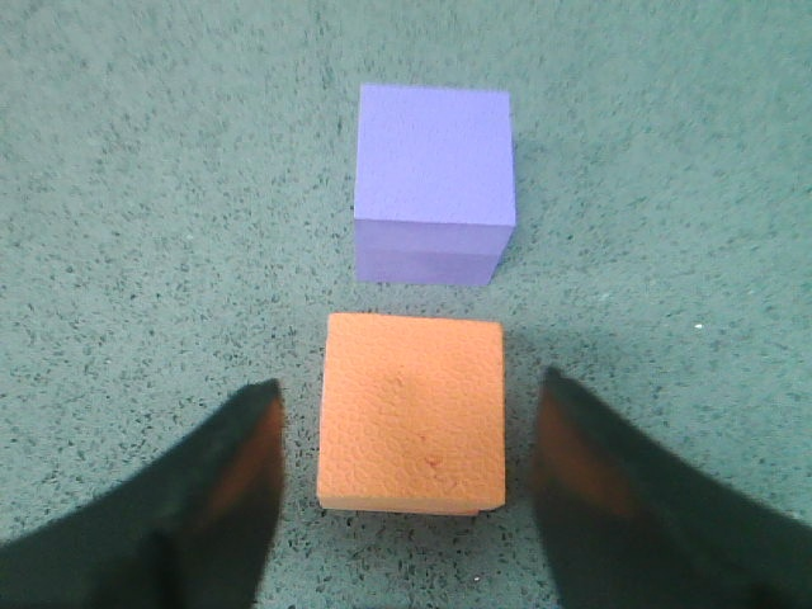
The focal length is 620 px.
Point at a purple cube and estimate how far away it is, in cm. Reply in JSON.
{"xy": [435, 203], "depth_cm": 23.3}
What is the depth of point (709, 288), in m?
0.293
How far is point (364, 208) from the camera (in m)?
0.231
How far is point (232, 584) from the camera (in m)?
0.090
